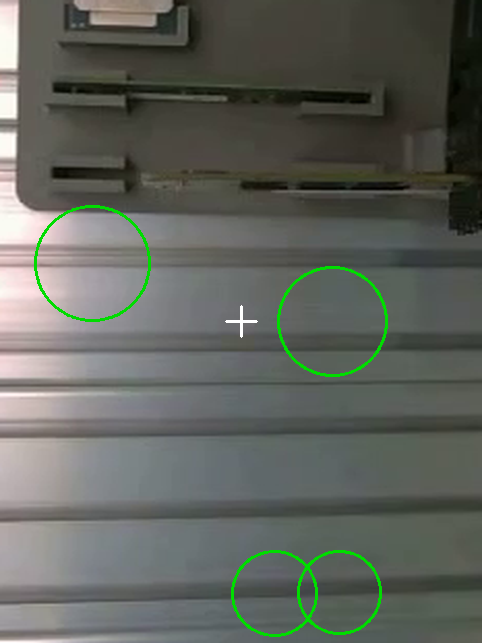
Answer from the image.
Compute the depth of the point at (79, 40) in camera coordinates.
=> 0.339 m
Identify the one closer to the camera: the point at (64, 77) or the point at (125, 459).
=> the point at (64, 77)
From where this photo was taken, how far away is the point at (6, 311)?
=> 0.373 m
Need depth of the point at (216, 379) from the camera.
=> 0.386 m
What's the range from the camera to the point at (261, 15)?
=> 0.352 m
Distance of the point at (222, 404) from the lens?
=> 0.387 m
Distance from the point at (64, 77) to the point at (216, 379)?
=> 0.152 m
